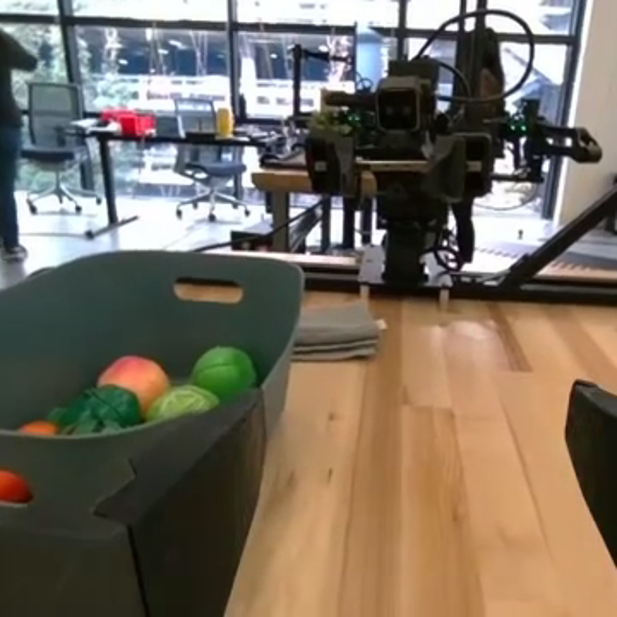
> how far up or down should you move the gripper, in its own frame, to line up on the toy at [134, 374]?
Shift 12.7 centimetres down.
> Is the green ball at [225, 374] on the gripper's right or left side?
The green ball at [225, 374]? left.
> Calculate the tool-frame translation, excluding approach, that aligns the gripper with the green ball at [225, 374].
Go 12.1 centimetres left and 14.2 centimetres down.
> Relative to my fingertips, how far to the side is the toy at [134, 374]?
From here, 18.0 centimetres left.
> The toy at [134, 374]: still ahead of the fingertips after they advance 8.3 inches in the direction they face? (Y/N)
Y.
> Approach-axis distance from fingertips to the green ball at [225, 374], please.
Roughly 30.4 centimetres ahead of the tips.
